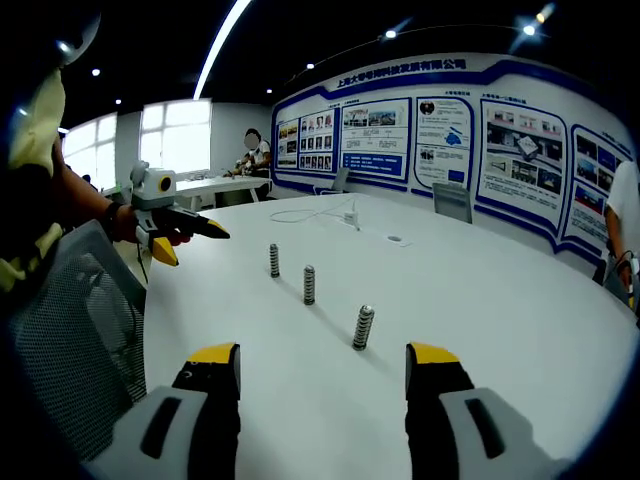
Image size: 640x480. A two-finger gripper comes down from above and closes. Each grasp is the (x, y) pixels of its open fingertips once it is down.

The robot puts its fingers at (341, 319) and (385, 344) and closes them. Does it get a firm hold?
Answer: Yes

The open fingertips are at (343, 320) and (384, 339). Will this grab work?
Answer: Yes

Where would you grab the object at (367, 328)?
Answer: [[349, 323], [378, 336]]

